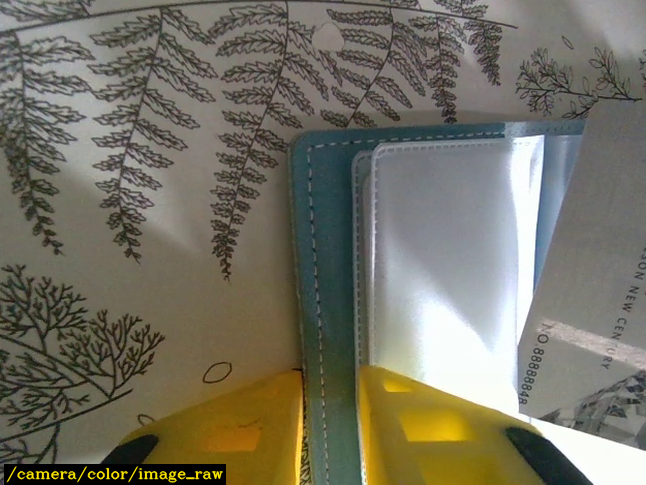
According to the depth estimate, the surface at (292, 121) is 0.08 m from the camera.
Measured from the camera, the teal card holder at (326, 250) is 0.09 m away.
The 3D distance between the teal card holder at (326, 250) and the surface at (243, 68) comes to 0.04 m.
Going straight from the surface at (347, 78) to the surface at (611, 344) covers 0.09 m.
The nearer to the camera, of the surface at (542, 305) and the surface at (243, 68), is the surface at (243, 68).
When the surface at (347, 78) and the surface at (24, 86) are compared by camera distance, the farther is the surface at (347, 78).
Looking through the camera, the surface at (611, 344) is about 0.10 m away.
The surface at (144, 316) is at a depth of 0.08 m.
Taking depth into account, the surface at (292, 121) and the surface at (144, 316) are 0.05 m apart.
